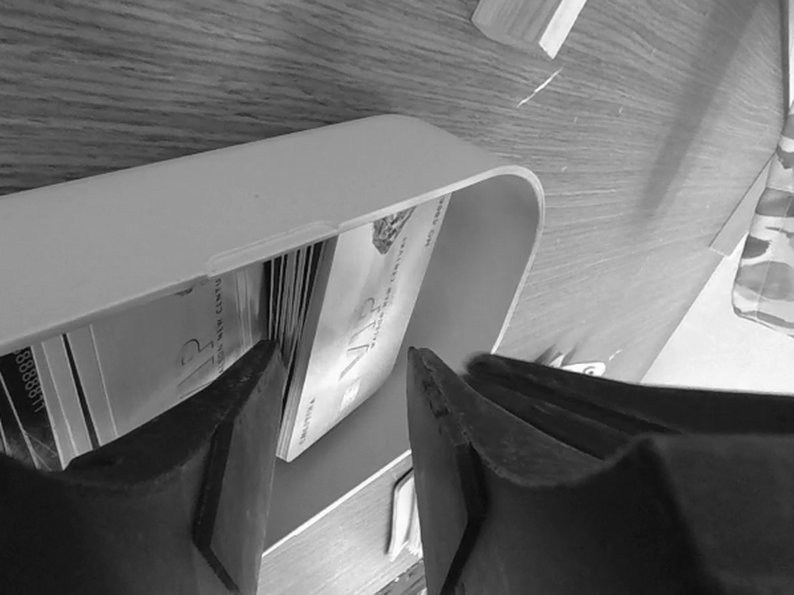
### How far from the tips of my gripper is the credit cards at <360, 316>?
0.011 m

